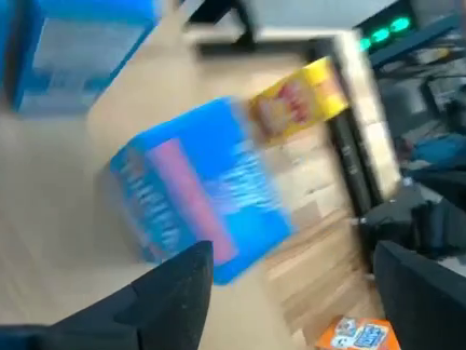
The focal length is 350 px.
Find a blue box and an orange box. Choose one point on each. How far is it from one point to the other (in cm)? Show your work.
Blue box: pixel (192, 179), depth ≈ 16.9 cm
Orange box: pixel (357, 345), depth ≈ 49.4 cm
Gap in the image plane ≈ 27.3 cm
Depth gap = 49.4 - 16.9 = 32.5 cm
Total distance = √(gap in the image plane² + depth gap²) = √(27.3² + 32.5²) = 42.4 cm
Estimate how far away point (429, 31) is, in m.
1.416
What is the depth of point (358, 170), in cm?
64.0
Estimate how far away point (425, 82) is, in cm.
233.3
